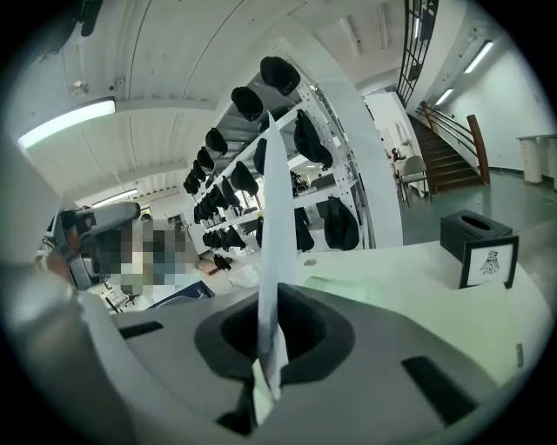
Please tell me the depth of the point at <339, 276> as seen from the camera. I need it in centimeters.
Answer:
Around 37.7cm
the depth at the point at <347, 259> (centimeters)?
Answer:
Around 44.9cm
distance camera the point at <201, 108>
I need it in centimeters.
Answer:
Around 131.0cm
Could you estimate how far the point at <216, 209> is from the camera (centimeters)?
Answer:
Around 127.0cm
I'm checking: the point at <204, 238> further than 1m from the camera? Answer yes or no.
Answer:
Yes
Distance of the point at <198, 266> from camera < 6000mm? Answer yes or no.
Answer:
Yes
